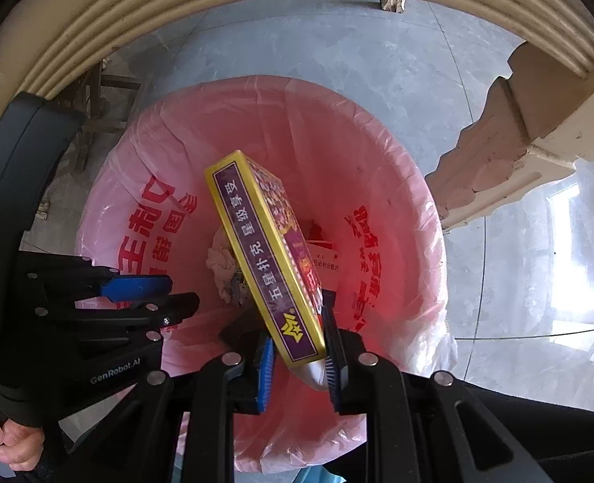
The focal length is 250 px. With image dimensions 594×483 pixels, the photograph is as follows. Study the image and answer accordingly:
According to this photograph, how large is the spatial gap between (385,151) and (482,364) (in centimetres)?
42.8

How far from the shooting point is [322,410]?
126mm

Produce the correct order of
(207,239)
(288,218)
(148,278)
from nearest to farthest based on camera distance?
1. (288,218)
2. (148,278)
3. (207,239)

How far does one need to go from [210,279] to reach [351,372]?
0.872ft

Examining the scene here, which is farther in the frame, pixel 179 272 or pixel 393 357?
pixel 179 272

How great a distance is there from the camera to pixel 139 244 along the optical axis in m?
0.203

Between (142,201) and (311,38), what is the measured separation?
62.7cm

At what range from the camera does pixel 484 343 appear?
1.028 feet

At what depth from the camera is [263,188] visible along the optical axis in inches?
4.03

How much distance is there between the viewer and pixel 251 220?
94 mm

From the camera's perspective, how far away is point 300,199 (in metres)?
0.273

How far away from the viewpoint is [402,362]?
0.094 m

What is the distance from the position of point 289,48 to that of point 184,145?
1.778ft

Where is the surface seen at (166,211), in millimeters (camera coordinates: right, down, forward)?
(-127, -30, 219)

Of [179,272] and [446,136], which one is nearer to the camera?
[179,272]

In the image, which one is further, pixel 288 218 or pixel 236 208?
pixel 288 218

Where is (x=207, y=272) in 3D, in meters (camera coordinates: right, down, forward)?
(-0.115, 0.039, 0.303)

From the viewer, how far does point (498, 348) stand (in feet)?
1.002

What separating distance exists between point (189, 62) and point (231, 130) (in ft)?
2.172

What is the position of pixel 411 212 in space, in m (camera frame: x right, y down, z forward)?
(0.058, -0.015, 0.116)

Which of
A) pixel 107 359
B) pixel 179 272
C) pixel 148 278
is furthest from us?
pixel 179 272

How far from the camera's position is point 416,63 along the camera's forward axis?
0.449m

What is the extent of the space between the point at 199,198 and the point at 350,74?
456 millimetres
